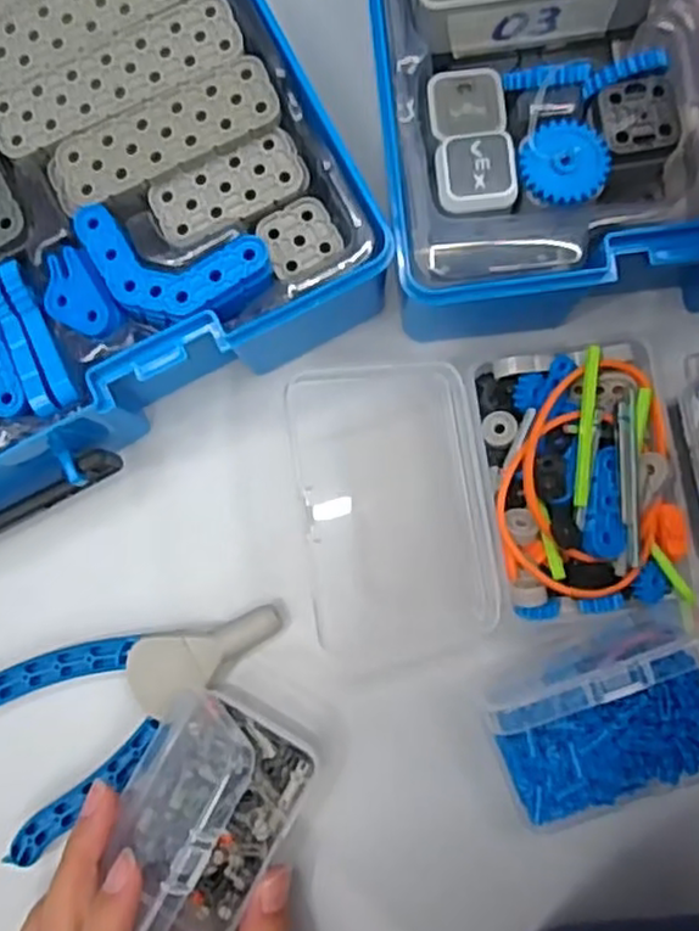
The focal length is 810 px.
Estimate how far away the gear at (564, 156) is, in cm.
24.8
